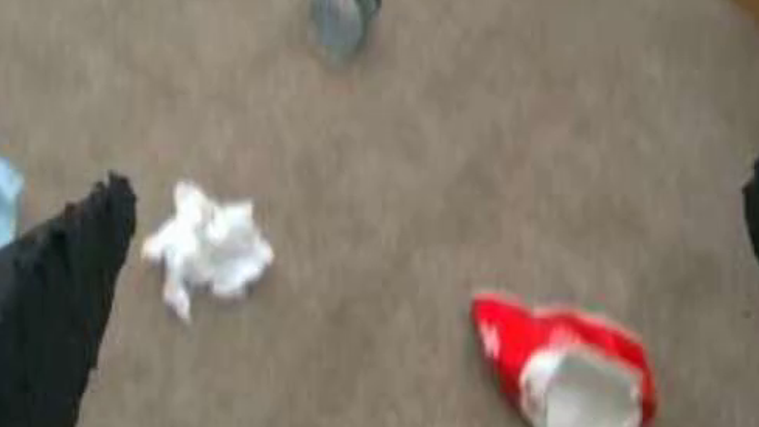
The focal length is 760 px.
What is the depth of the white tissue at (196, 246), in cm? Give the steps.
Physical span ~ 7.7 cm
Edge pixels: (163, 262), (254, 219)
Apparent span = sqrt((254 - 163)**2 + (262 - 219)**2) = 101 px
Distance from the camera = focal length * physical span / apparent span = 760 * 7.7 / 101 = 57.9 cm
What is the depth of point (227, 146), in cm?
70.0
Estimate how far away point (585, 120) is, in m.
0.884
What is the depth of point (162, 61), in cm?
73.6
